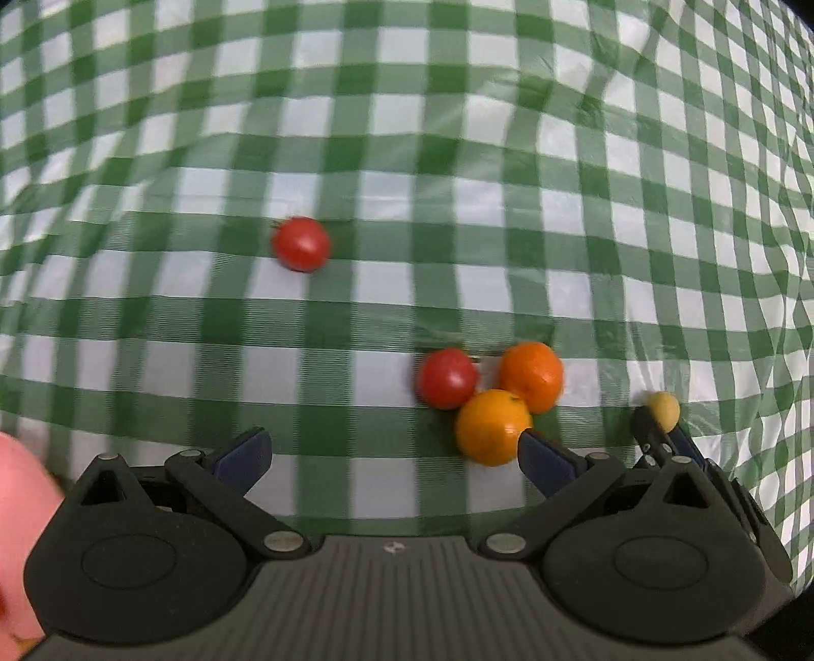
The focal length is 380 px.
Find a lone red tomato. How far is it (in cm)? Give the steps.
Pixel: (300, 244)
Endpoints: (297, 272), (303, 216)
Apparent size = √((303 - 297)² + (272 - 216)²) = 56 px
True size ≈ 3.2 cm
Depth = focal length × true size / apparent size = 380 × 3.2 / 56 = 21.7 cm
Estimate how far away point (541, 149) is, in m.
0.228
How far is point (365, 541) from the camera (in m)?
0.060
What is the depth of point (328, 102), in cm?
21.5
